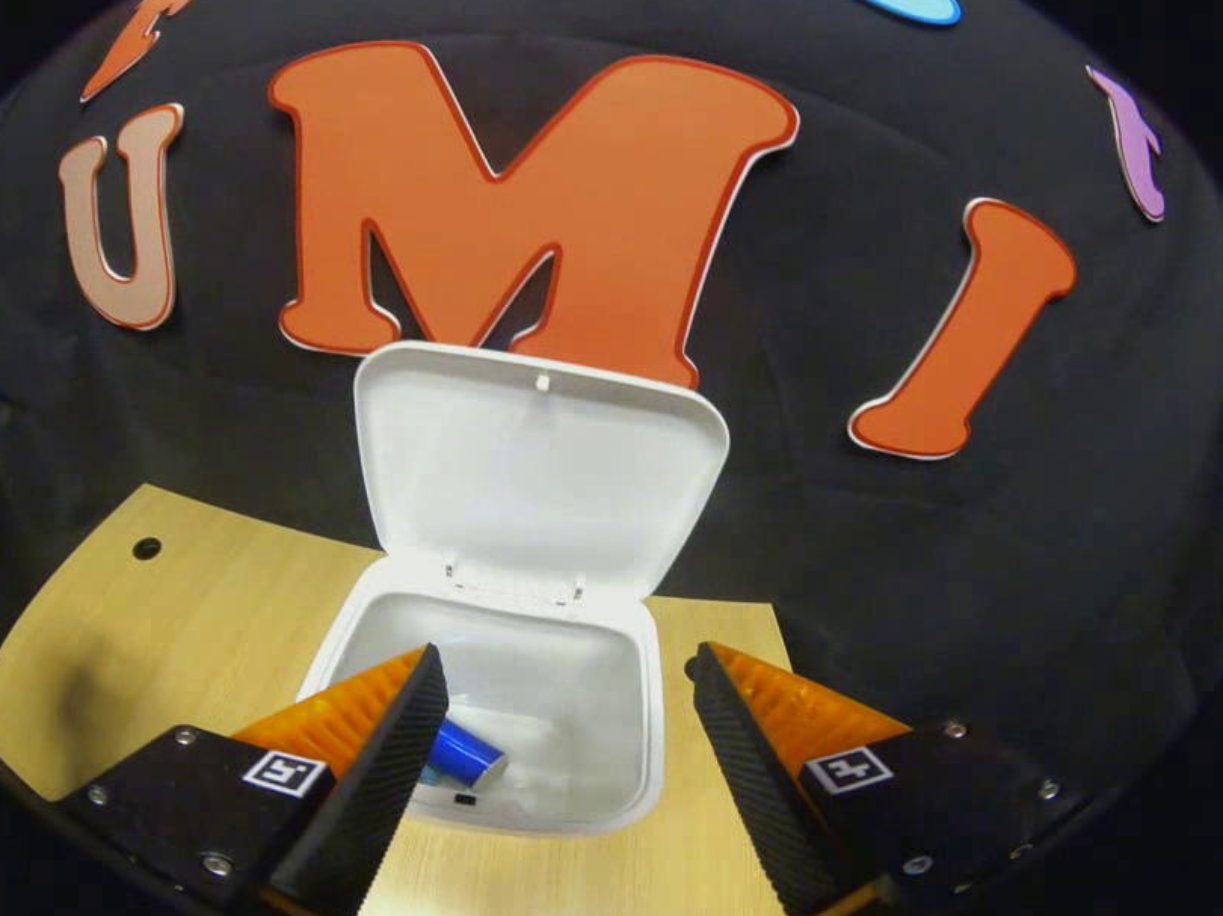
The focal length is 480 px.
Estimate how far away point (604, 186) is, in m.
0.253
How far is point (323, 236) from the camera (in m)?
0.284
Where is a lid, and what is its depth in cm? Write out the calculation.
Pixel: (538, 462)
Opposite edges: (359, 444), (705, 503)
Span in pixels = sqrt((705 - 359)^2 + (503 - 444)^2) = 351 px
Physical span: about 19.1 cm
Depth = focal length * physical span / span in pixels = 480 * 19.1 / 351 = 26.1 cm
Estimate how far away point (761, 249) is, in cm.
27.9
